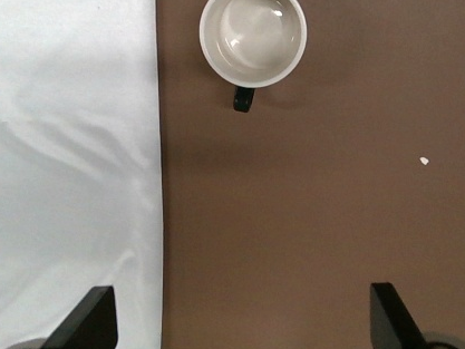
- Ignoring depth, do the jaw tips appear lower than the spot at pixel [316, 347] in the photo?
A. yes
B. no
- B.
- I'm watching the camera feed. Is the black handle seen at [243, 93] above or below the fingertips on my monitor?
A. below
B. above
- B.
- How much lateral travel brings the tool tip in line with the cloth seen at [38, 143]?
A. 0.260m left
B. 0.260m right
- A.
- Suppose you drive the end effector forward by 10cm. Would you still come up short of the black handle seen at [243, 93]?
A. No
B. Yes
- B.
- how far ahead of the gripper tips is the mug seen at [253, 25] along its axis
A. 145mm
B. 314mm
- B.
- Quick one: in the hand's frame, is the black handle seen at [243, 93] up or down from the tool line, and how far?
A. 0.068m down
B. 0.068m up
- B.
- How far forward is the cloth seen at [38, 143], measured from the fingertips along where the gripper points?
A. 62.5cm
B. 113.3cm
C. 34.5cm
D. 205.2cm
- C.
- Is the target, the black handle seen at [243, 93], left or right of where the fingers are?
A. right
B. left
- B.
